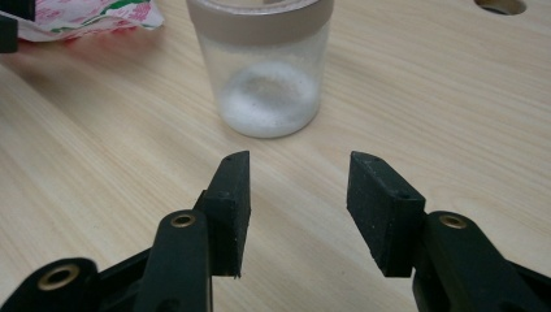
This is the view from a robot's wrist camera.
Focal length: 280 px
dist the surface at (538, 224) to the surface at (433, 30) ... 0.193 m
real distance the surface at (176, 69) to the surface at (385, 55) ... 0.185 m
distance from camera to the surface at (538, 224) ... 0.161 m
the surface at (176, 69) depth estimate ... 0.246 m
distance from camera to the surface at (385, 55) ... 0.250 m
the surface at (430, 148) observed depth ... 0.192 m
